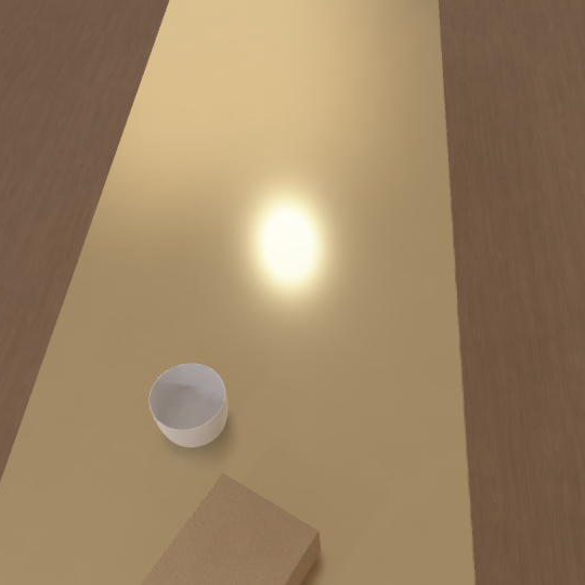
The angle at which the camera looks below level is 50°.
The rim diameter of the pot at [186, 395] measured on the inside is 10 cm.
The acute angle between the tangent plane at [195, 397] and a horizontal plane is 0°.
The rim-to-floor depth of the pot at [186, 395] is 5 cm.
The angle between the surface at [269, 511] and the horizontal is 0°.
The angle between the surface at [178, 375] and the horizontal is 87°.
